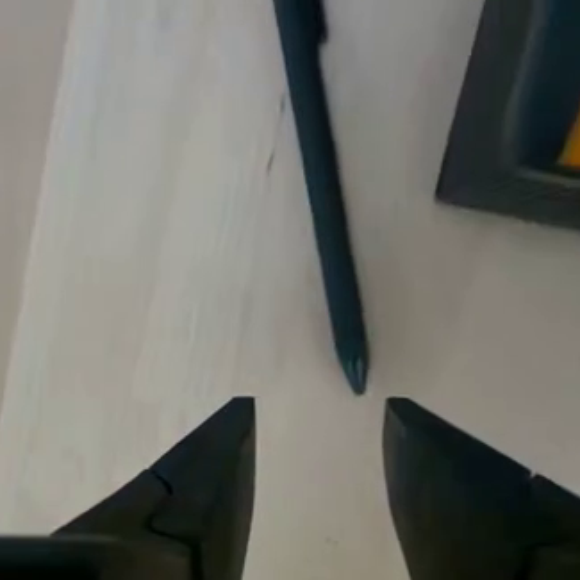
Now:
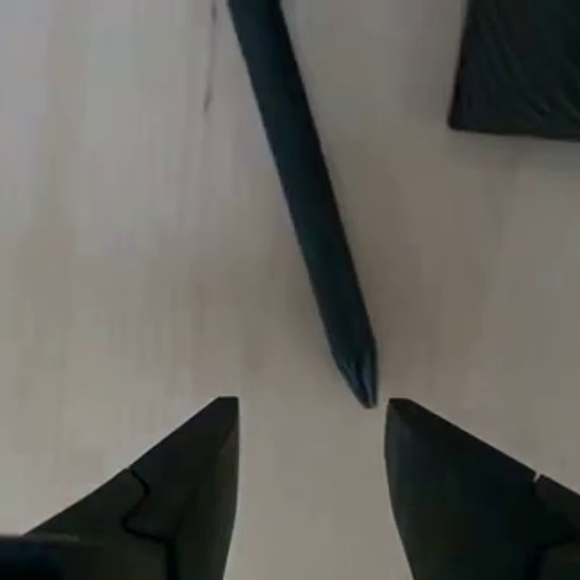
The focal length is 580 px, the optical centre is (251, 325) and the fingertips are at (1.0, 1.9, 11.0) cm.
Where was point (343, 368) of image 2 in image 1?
[344, 362]
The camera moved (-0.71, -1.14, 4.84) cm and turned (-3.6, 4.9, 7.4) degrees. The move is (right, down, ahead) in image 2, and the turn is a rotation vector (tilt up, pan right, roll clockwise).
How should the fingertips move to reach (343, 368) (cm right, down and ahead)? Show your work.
Match in image 1: (344, 362)
Lens distortion: small
Without the rotation = (344, 362) rotated by (3.6, -4.9, -7.4) degrees = (295, 316)
Disparity in y = 316 - 368 = -52 px
Pixels from centre = 316 - 325 = -9 px
Depth = (focal length · move down - pixels from centre · move ahead) / disparity = (580 · (-1.14) - (-9) · 4.84) / (-52) = (-661.2 - (-43.56)) / (-52) = -617.64 / (-52) = 11.9 cm
Right of the camera = (x - centre x) · depth / focal length = (343 - 251) · 11.9 / 580 = 1.9 cm
Down from the camera = (y - centre y) · depth / focal length = (368 - 325) · 11.9 / 580 = 0.9 cm
Offset = (right, down, depth) - fingertips = (1.9, 0.9, 11.9) - (1.0, 1.9, 11.0) = (0.9, -1.0, 0.9) cm
Between the fingers? maybe
